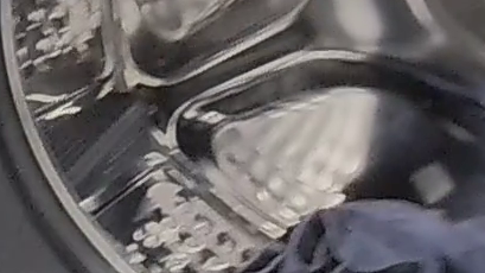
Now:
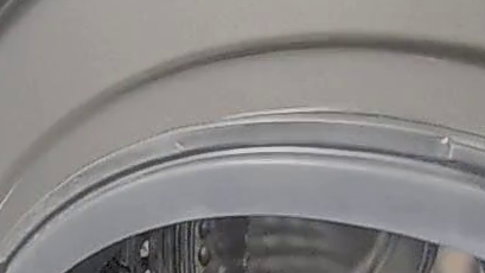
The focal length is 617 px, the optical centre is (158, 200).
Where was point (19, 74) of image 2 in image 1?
out of view
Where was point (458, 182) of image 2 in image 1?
out of view
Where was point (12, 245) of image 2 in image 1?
out of view
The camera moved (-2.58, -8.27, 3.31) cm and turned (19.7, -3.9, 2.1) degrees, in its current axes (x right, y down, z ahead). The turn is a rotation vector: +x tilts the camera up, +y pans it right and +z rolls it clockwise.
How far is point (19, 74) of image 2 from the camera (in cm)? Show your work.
Match in image 1: out of view, so can't triangulate
Depth: about 19.3 cm
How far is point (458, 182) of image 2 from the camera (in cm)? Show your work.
Match in image 1: out of view, so can't triangulate
Depth: about 11.6 cm
